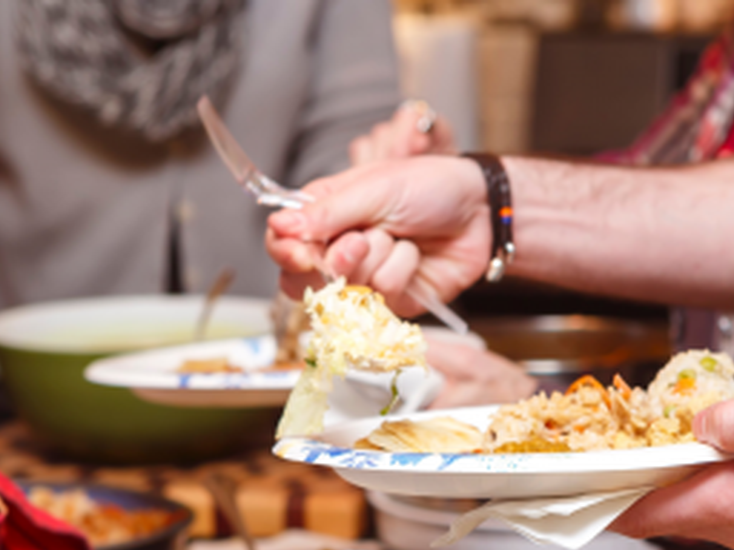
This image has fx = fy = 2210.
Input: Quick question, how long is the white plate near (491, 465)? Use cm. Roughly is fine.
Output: 24 centimeters
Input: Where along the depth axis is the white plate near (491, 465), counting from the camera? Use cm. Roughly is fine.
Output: 115 centimeters
